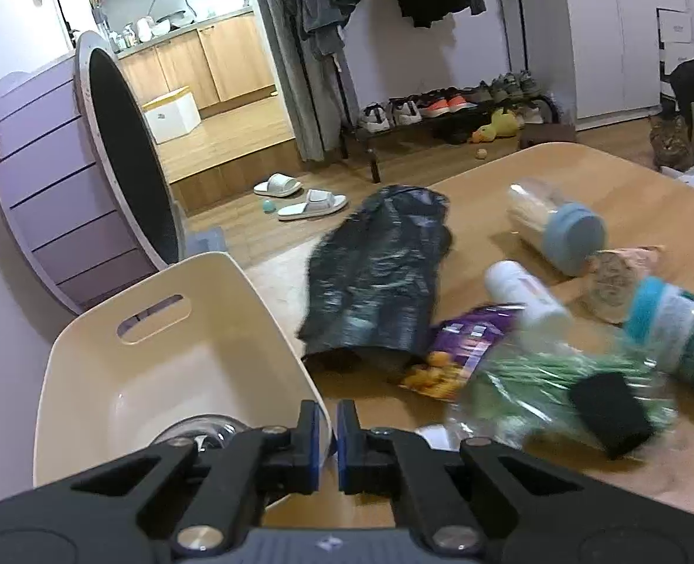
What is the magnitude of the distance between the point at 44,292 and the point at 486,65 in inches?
83.98

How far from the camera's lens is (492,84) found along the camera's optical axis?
1823 mm

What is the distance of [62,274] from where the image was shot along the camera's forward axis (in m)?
0.85

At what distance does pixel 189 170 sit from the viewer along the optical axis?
196.2 cm

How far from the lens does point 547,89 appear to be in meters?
1.85

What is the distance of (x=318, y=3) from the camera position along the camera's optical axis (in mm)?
1366

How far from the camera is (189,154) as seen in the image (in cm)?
222.8

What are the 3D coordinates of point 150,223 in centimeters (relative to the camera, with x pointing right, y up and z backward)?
(-68.6, 21.2, -142.0)

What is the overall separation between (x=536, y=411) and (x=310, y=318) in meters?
0.16

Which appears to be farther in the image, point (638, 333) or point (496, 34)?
point (496, 34)

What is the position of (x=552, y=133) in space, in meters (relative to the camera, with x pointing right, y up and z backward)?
(0.928, 0.677, -1.747)

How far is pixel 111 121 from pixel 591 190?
147.8 cm

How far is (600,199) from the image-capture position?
36.1 centimetres

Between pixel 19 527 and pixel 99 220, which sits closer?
pixel 19 527

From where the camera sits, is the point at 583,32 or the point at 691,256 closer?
the point at 691,256

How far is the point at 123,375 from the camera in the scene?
282 mm

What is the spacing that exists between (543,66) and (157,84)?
2.57 meters

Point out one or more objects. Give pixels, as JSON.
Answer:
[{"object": "cream bin", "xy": [269, 319]}]
